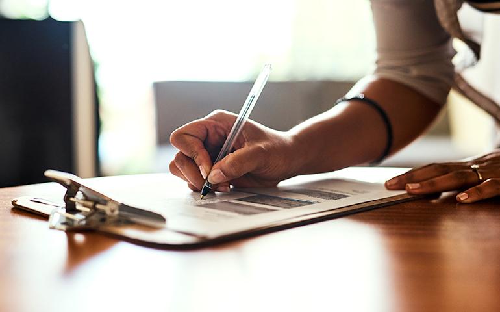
### Longest side of the paper form — how long (mm)? Answer in JSON.
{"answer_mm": 264}

### What's the minimum gripper opening that fits around the silver pen (mm)? Answer in JSON.
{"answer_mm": 8}

### length the clipboard please
Answer in mm. Answer in JSON.
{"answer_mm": 308}

### Can you tell how far the clipboard is from the camera (mm)? Answer in JSON.
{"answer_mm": 679}

### Compute the real length of the silver pen. Answer in mm. Answer in JSON.
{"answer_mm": 135}

### what's the real distance the silver pen seen at 240,121 to the paper form seen at 252,199
Answer in mm. Answer in JSON.
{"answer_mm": 71}

### Guess how far the paper form is from the lens. Answer in mm. Answer in JSON.
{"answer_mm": 790}

